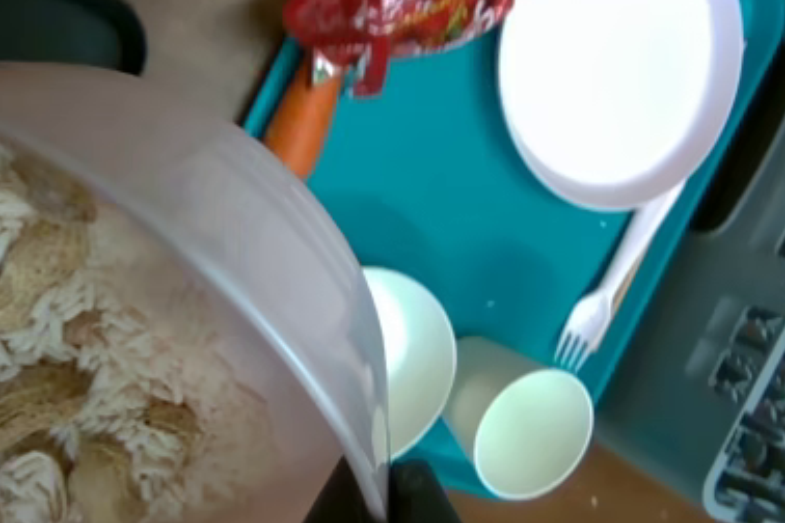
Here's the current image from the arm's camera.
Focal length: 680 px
**Width of the cup at x=518, y=414 please. (Unit: centimetres)**
8.4

**how far is the round white plate at x=619, y=50 from the tray at x=435, y=200 in real life
(Unit: centimetres)**
15.6

**How far from the white fork at x=592, y=314 is the cup at x=518, y=414 (centimetres)?**
9.6

